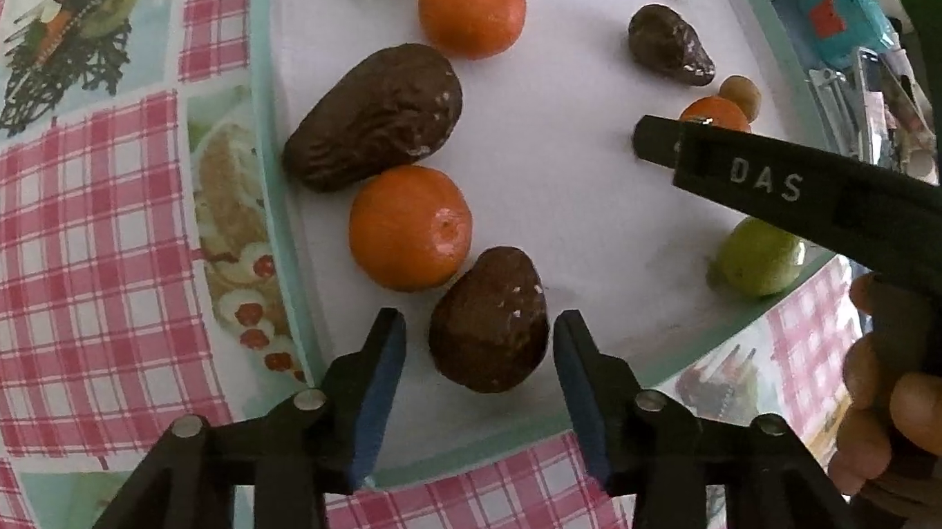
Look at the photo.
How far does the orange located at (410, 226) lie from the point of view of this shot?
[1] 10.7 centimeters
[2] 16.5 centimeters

1

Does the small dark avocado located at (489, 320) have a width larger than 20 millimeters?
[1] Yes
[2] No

1

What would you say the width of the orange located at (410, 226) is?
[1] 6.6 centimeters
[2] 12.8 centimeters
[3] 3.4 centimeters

3

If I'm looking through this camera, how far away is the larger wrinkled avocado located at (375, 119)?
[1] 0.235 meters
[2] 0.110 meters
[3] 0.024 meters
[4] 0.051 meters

2

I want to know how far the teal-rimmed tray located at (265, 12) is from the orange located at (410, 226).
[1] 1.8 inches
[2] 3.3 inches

2

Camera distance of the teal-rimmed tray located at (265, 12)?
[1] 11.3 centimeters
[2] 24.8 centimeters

1

